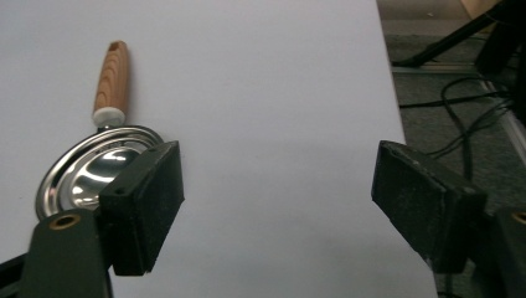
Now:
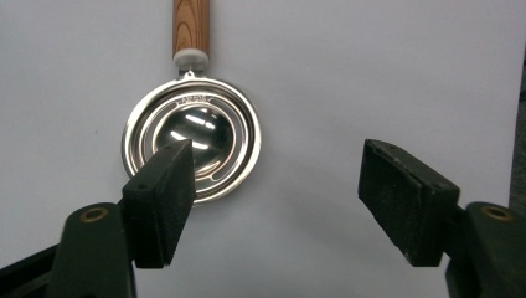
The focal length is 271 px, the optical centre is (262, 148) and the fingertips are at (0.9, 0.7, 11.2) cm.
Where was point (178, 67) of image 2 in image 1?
[96, 126]
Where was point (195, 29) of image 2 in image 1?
[111, 95]
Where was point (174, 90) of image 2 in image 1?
[92, 143]
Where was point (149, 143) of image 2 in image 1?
[66, 189]
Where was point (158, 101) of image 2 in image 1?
[77, 154]
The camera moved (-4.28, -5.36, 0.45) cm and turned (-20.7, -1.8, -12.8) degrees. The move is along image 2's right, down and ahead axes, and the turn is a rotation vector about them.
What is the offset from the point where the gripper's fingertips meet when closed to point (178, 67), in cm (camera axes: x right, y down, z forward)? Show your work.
Same point in image 1: (96, 126)
Lens distortion: small
Corrected for the turn = (96, 126) rotated by (20.7, 1.8, 12.8) degrees = (109, -20)
Parallax in y = -20 - 67 = -87 px
Pixels from centre = -20 - 148 = -168 px
Depth = (focal length · move down - pixels from centre · move ahead) / parallax = (271 · (-5.36) - (-168) · 0.45) / (-87) = (-1452.56 - (-75.6)) / (-87) = -1376.96 / (-87) = 15.8 cm
Right of the camera = (x - centre x) · depth / focal length = (178 - 262) · 15.8 / 271 = -4.9 cm
Down from the camera = (y - centre y) · depth / focal length = (67 - 148) · 15.8 / 271 = -4.7 cm
From the fingertips = (right, down, depth) - fingertips = (-4.9, -4.7, 15.8) - (0.9, 0.7, 11.2) = (-5.8, -5.4, 4.6) cm
Between the fingers? no
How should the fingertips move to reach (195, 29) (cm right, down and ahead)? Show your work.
Same point in image 1: (111, 95)
Lens distortion: small
Corrected for the turn = (111, 95) rotated by (20.7, 1.8, 12.8) degrees = (126, -56)
Parallax in y = -56 - 29 = -85 px
Pixels from centre = -56 - 148 = -204 px
Depth = (focal length · move down - pixels from centre · move ahead) / parallax = (271 · (-5.36) - (-204) · 0.45) / (-85) = (-1452.56 - (-91.8)) / (-85) = -1360.76 / (-85) = 16.0 cm
Right of the camera = (x - centre x) · depth / focal length = (195 - 262) · 16.0 / 271 = -4.0 cm
Down from the camera = (y - centre y) · depth / focal length = (29 - 148) · 16.0 / 271 = -7.0 cm
From the fingertips = (right, down, depth) - fingertips = (-4.0, -7.0, 16.0) - (0.9, 0.7, 11.2) = (-4.9, -7.7, 4.8) cm
Between the fingers? no
